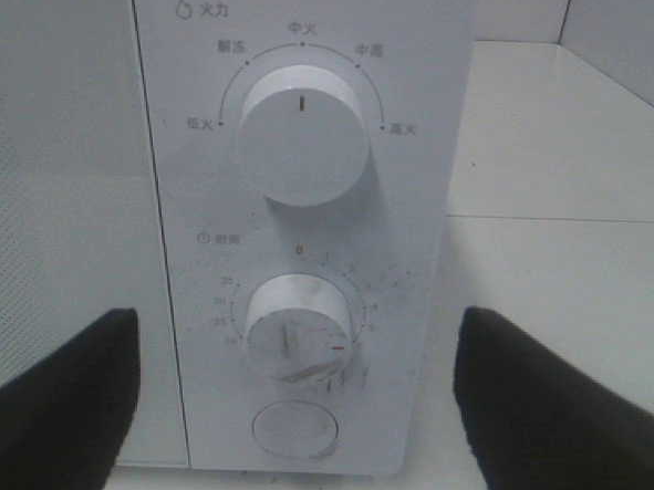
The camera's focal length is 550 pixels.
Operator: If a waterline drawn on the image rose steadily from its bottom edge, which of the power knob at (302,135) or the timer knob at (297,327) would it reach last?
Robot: the power knob
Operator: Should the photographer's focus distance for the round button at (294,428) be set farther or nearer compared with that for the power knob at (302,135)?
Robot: farther
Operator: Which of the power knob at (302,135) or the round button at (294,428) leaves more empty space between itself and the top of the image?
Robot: the round button
